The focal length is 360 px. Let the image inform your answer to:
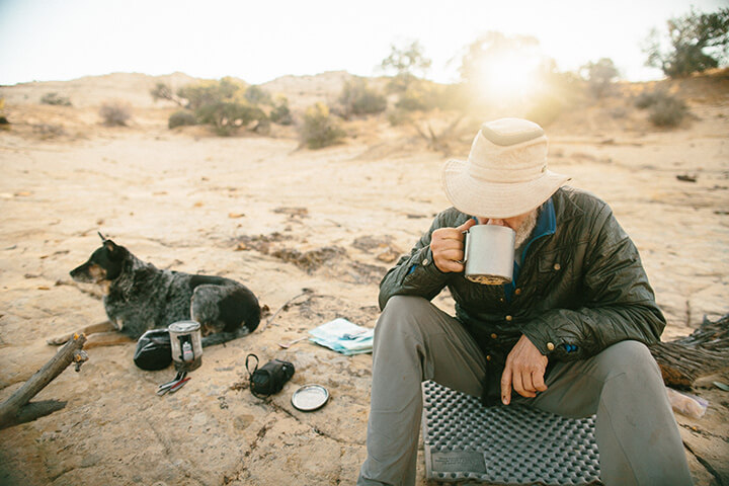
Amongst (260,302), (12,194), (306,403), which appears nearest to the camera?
(306,403)

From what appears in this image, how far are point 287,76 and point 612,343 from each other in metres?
59.1

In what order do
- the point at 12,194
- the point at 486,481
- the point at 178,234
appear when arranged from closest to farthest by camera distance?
1. the point at 486,481
2. the point at 178,234
3. the point at 12,194

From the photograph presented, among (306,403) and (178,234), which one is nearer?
(306,403)

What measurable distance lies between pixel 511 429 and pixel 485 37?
1512cm

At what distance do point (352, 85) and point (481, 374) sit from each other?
2406 cm

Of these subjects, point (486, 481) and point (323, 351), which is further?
point (323, 351)

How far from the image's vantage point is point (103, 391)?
231 centimetres

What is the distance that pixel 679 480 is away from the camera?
111 centimetres

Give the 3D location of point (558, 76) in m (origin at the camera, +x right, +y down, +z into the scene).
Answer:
(9.00, -7.73, 16.84)

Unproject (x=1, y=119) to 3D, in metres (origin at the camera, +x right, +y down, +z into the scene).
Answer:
(-12.69, -4.30, 12.68)

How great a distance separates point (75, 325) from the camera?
313 cm

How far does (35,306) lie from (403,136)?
1307cm

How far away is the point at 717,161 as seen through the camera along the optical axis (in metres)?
8.30

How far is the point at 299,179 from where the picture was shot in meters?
9.91

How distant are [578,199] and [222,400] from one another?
229 centimetres

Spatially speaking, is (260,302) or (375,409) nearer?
(375,409)

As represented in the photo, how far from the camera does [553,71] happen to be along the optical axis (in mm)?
17000

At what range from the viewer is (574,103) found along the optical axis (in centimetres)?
1566

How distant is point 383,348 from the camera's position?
1.56 meters

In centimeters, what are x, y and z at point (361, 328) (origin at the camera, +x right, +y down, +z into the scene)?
(-2, 72, 304)

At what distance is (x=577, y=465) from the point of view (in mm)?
1682

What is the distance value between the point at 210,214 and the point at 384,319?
19.1 ft
